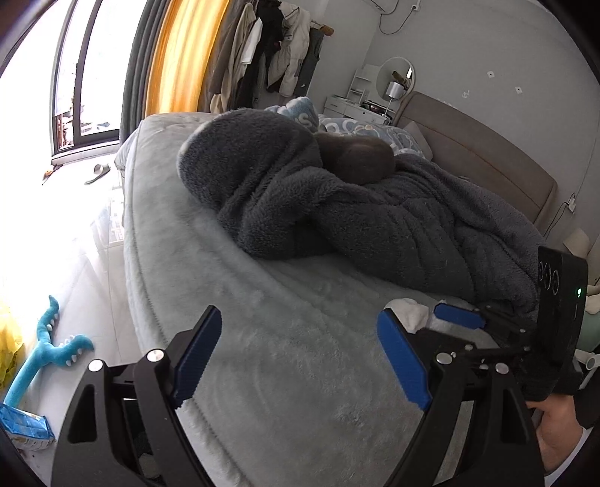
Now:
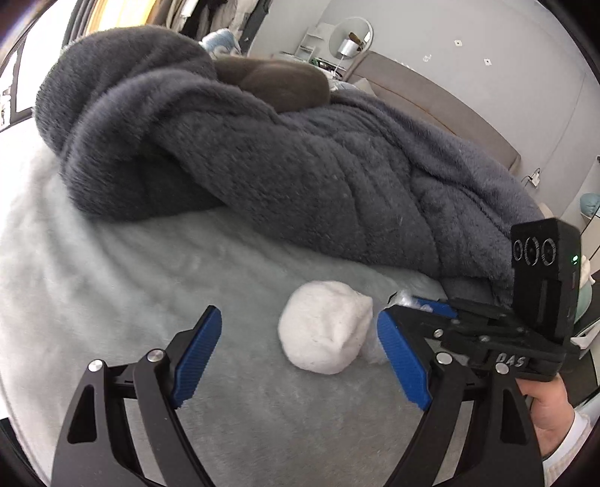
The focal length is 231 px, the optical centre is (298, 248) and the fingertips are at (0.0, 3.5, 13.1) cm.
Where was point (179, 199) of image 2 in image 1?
[311, 247]
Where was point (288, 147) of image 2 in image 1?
[382, 220]
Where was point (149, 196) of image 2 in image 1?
[296, 244]
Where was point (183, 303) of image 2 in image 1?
[329, 309]
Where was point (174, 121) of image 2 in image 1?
[328, 206]
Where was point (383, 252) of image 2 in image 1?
[435, 284]
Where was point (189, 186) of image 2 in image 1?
[321, 240]
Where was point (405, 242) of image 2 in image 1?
[449, 277]
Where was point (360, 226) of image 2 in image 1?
[421, 266]
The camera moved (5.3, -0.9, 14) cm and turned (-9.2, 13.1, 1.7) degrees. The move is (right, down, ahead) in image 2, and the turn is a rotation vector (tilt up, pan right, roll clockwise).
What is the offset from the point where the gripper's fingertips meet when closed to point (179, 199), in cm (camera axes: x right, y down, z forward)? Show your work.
Same point in image 1: (311, 247)
Lens distortion: too large to triangulate
Depth by eye ≈ 18.6 cm
Right of the camera ≈ -10.7 cm
Down from the camera ≈ -4.4 cm
Offset = (right, down, depth) − fingertips = (-10.7, -4.4, 18.6) − (0.0, 3.5, 13.1) = (-10.7, -7.9, 5.5) cm
Between the fingers? no
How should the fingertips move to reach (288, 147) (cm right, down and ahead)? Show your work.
Same point in image 1: (382, 220)
Lens distortion: too large to triangulate
Depth by eye ≈ 17.5 cm
Right of the camera ≈ -0.8 cm
Down from the camera ≈ -8.2 cm
Offset = (right, down, depth) − fingertips = (-0.8, -8.2, 17.5) − (0.0, 3.5, 13.1) = (-0.8, -11.7, 4.4) cm
Between the fingers? no
